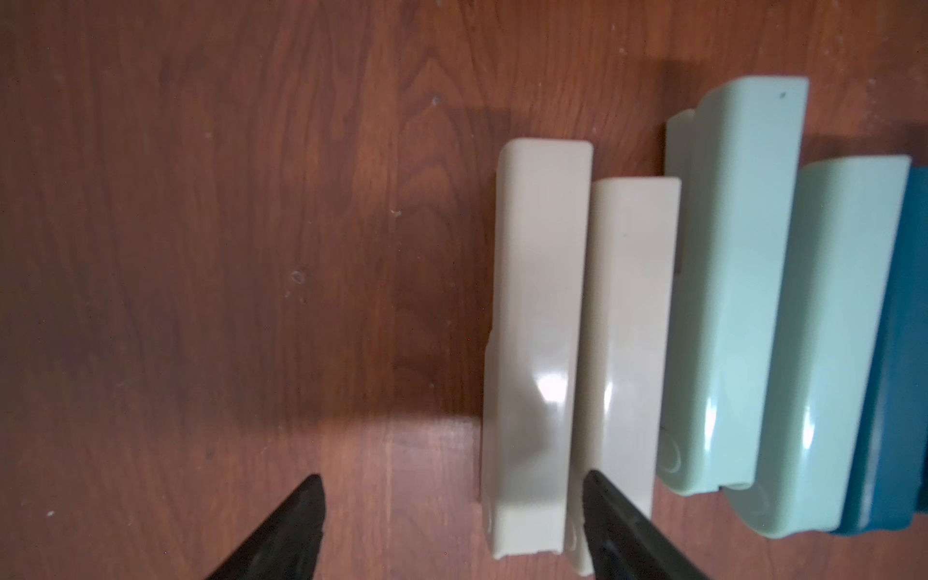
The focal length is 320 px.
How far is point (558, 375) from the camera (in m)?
0.104
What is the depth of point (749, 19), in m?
0.131
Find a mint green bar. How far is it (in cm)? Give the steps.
Pixel: (732, 141)
Opposite edges: (684, 494), (741, 78)
Apparent size = √((741 - 684)² + (494 - 78)²) = 420 px
Actual size ≈ 14.0 cm
Distance from the camera = focal length × actual size / apparent size = 320 × 14.0 / 420 = 10.7 cm
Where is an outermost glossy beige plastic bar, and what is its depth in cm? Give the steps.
Pixel: (543, 174)
Opposite edges: (519, 554), (546, 139)
Apparent size = √((546 - 519)² + (554 - 139)²) = 416 px
Actual size ≈ 12.7 cm
Distance from the camera = focal length × actual size / apparent size = 320 × 12.7 / 416 = 9.8 cm
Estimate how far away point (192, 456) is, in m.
0.130
